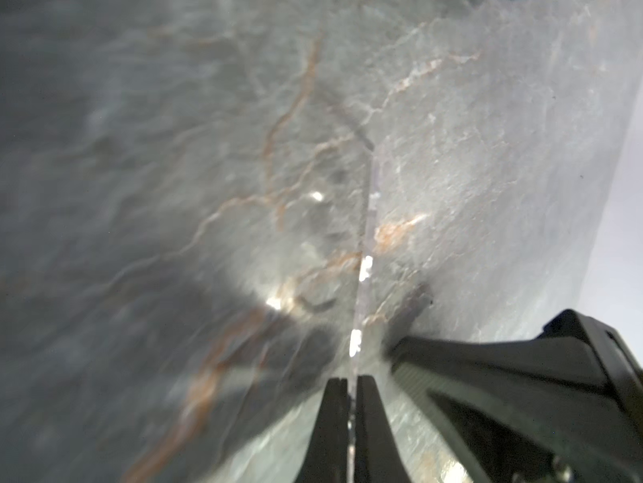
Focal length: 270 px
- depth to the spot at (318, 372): 4 inches.
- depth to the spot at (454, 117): 4 inches.
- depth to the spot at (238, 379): 3 inches.
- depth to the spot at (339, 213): 3 inches.
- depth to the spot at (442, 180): 4 inches.
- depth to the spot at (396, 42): 3 inches.
